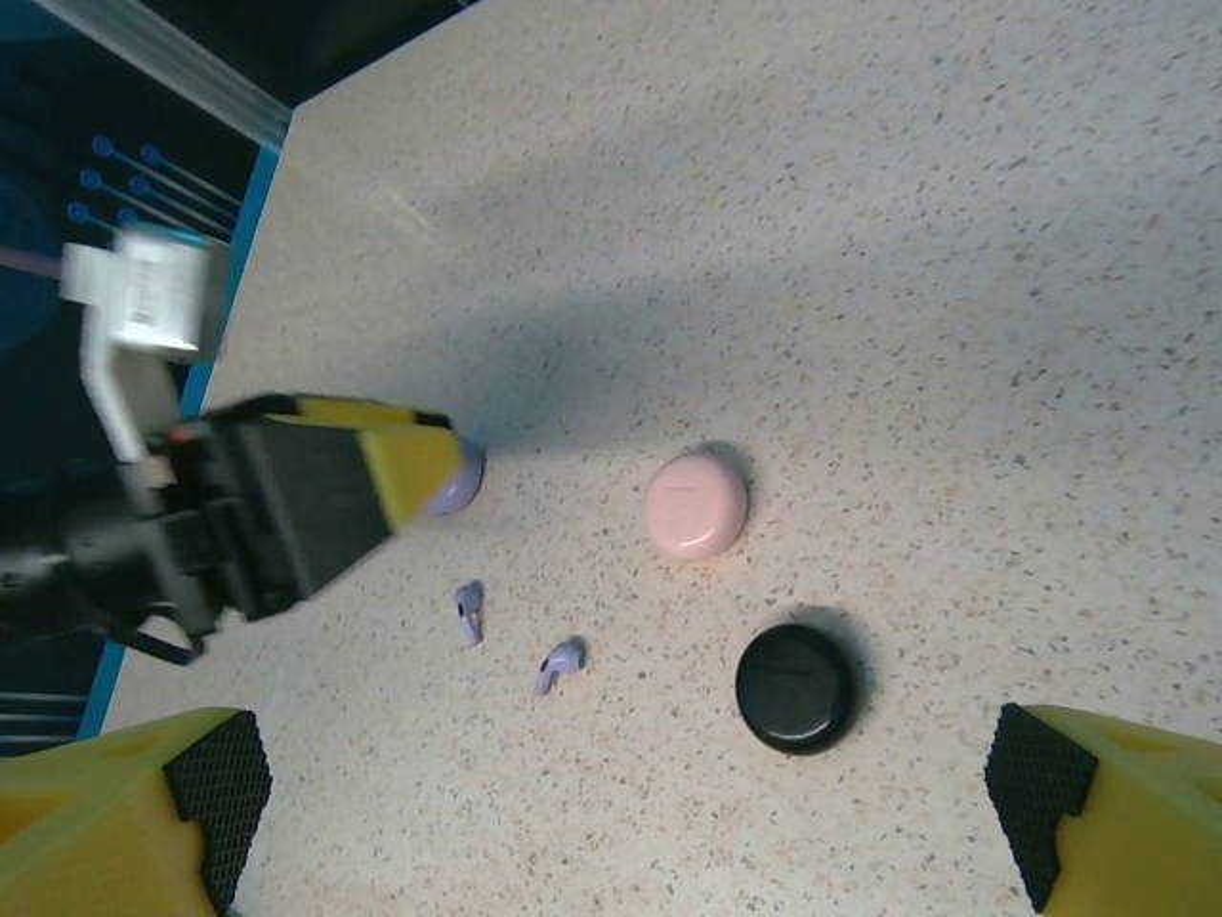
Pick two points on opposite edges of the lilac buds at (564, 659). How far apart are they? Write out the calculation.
True size ≈ 2.8 cm
Edges: (537, 679), (584, 646)
Size in pixels = √((584 − 537)² + (679 − 646)²) = 57 px
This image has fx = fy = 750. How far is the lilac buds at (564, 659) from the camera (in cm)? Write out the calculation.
Distance from the camera = focal length × true size / size in pixels = 750 × 2.8 / 57 = 36.8 cm
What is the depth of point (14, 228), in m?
0.680
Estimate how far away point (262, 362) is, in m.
0.672
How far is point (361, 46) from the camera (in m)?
0.741
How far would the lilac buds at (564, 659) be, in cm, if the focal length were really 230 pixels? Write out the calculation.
Distance from the camera = focal length × true size / size in pixels = 230 × 2.8 / 57 = 11.3 cm
